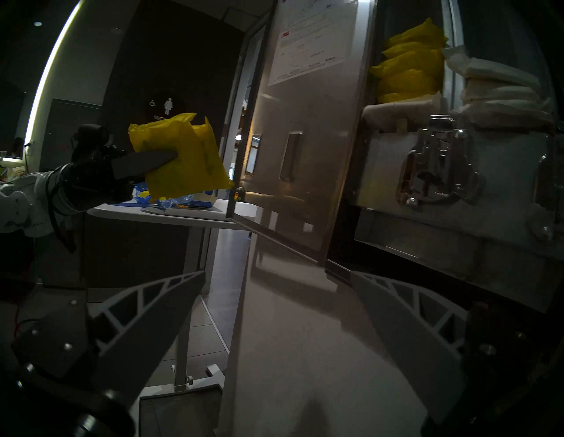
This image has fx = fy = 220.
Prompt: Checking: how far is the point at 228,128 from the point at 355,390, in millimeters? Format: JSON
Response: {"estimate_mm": 1908}

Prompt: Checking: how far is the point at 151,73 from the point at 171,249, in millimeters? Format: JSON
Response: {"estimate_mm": 1364}

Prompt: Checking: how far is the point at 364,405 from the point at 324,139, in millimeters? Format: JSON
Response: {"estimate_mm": 404}

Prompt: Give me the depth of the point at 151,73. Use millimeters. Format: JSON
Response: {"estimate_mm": 1349}

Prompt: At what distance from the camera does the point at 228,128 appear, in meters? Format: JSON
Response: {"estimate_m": 1.802}

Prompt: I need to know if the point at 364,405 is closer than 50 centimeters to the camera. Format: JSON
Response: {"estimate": true}

